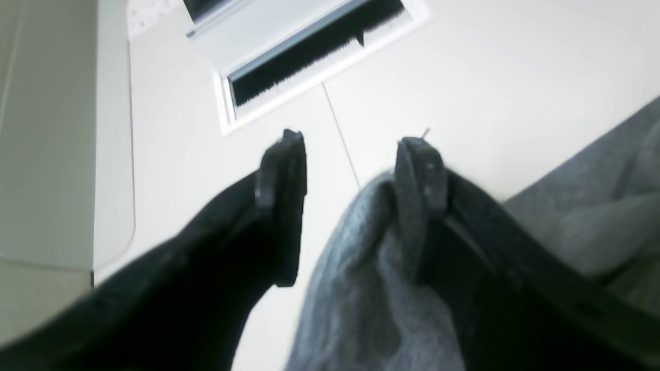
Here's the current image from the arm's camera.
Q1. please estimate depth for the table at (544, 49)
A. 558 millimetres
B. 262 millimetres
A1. B.

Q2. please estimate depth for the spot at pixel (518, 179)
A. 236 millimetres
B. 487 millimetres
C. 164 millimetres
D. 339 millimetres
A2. A.

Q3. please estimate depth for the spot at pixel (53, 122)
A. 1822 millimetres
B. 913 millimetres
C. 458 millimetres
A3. C.

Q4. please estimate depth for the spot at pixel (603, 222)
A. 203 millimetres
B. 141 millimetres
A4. A.

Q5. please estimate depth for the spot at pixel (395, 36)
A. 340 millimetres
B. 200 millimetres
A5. A.

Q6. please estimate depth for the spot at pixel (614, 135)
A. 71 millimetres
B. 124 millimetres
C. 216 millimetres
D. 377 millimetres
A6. C.

